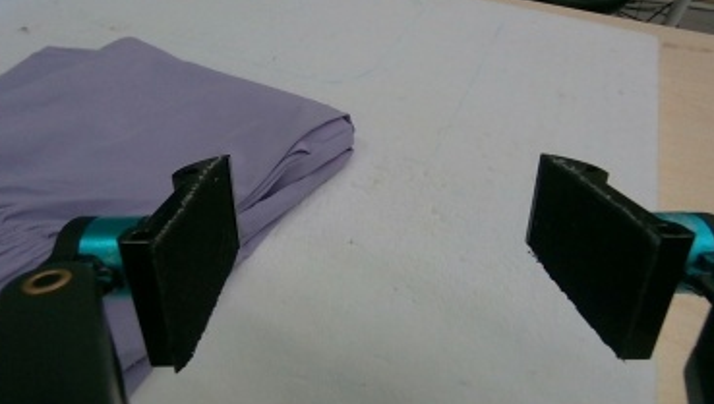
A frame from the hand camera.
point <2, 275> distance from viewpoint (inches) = 6.5
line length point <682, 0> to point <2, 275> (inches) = 72.8
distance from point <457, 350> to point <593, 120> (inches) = 7.7
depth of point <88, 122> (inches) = 9.4
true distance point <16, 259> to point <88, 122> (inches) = 4.0
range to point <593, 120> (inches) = 11.0
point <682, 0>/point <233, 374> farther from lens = point <682, 0>
